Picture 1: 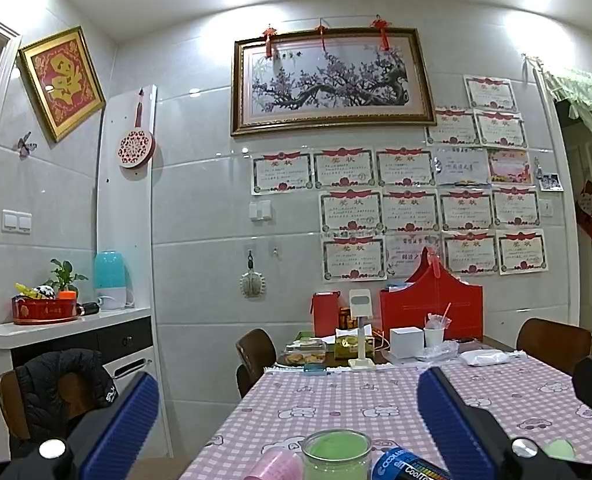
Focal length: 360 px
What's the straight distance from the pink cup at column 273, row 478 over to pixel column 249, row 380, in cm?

around 71 cm

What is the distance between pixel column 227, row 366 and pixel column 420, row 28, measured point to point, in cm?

around 200 cm

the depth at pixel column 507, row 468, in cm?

around 6 cm

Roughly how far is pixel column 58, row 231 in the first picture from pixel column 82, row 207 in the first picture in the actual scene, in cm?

around 23 cm

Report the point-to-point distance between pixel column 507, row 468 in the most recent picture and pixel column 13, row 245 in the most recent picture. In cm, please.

around 158 cm

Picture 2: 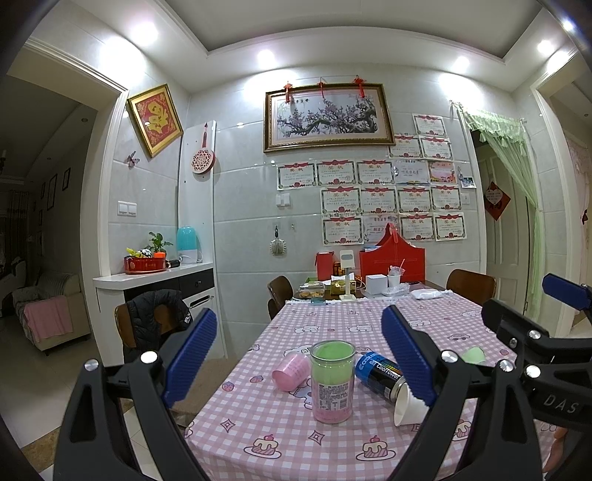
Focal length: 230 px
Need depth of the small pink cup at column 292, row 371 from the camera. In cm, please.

around 39 cm

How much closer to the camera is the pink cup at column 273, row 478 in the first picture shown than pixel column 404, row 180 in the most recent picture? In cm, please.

108 cm

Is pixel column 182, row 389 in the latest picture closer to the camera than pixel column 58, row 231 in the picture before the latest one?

yep

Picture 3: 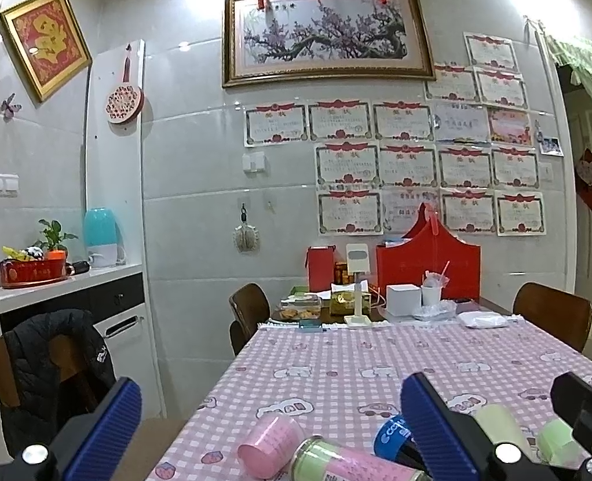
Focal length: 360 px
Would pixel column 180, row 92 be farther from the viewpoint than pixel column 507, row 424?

yep

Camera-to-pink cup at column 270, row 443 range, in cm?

around 36 cm

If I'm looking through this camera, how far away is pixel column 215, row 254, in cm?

around 159 cm

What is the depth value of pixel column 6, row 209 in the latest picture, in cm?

around 107 cm

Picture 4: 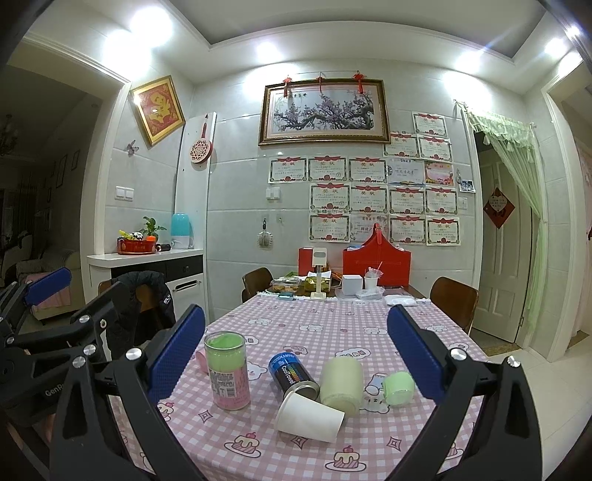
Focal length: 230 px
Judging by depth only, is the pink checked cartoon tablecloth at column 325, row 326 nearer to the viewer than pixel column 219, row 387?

nope

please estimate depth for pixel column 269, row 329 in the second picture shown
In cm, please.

around 71 cm

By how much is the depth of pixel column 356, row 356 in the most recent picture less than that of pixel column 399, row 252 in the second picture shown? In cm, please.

77 cm

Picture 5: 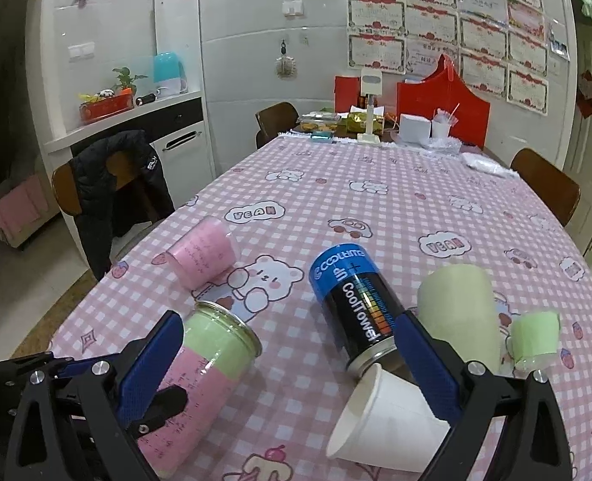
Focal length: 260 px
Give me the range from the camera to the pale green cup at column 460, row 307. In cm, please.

around 17 cm

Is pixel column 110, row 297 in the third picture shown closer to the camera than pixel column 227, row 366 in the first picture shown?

yep

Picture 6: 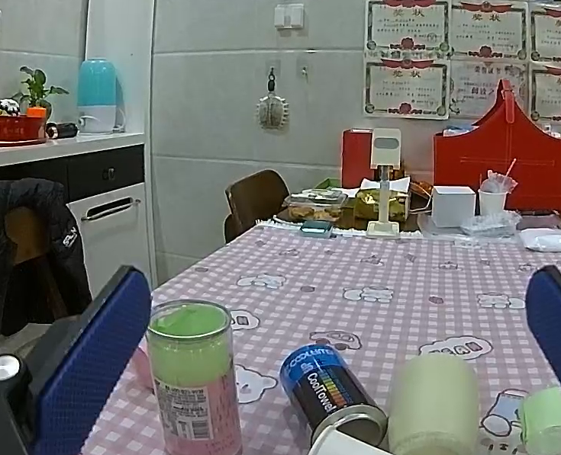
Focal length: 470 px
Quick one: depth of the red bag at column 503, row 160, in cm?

around 119 cm

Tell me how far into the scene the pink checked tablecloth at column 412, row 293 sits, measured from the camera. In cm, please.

around 72 cm

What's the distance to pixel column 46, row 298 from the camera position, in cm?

around 119 cm

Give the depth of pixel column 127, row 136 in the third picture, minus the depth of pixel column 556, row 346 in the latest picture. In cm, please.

148 cm

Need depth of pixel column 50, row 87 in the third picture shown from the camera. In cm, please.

around 128 cm

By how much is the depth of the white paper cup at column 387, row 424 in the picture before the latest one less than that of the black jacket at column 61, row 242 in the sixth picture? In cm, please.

103 cm

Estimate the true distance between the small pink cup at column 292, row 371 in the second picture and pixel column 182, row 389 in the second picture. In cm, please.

around 37 cm

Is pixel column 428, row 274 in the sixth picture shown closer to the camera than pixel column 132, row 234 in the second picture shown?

yep

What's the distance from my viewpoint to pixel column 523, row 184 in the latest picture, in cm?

around 119 cm

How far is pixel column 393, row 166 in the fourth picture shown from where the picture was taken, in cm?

around 142 cm

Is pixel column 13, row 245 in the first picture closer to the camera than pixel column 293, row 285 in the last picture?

nope

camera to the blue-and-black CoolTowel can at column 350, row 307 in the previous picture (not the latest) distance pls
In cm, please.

around 19 cm

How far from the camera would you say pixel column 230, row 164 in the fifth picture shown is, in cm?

around 156 cm

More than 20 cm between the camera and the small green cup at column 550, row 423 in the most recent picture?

yep

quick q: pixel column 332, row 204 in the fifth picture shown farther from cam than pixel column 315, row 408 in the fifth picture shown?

yep

